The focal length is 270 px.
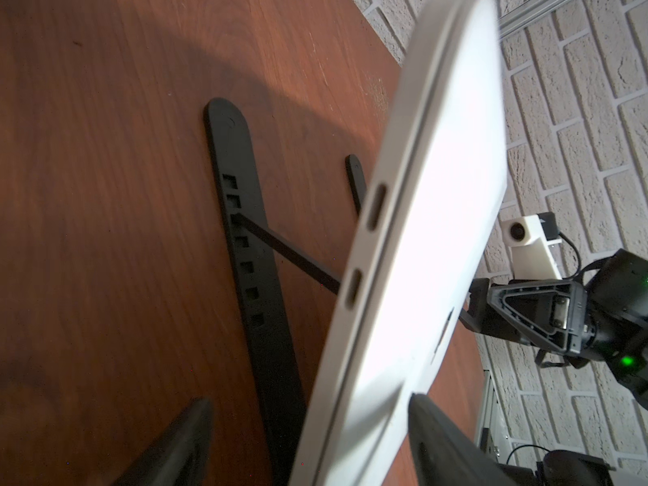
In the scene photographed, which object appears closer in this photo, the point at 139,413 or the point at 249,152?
the point at 139,413

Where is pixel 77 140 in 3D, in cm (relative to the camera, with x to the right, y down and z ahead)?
(-9.6, -3.7, 10.3)

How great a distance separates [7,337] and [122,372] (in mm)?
34

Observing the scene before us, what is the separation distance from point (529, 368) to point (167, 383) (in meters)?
0.801

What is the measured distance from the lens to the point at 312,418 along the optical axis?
6.1cm

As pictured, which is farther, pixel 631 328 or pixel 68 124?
pixel 631 328

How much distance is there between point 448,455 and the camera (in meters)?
0.068

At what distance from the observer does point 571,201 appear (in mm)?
600

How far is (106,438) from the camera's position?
3.46 inches

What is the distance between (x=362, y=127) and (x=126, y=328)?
0.328 m

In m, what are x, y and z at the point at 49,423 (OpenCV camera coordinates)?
(-0.084, 0.052, 0.078)

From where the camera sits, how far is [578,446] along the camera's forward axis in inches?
24.14

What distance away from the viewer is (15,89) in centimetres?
9.2

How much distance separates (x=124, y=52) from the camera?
0.127 m

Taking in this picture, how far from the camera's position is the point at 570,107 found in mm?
595

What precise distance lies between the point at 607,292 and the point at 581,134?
44.2 cm

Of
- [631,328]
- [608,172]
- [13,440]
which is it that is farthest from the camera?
[608,172]
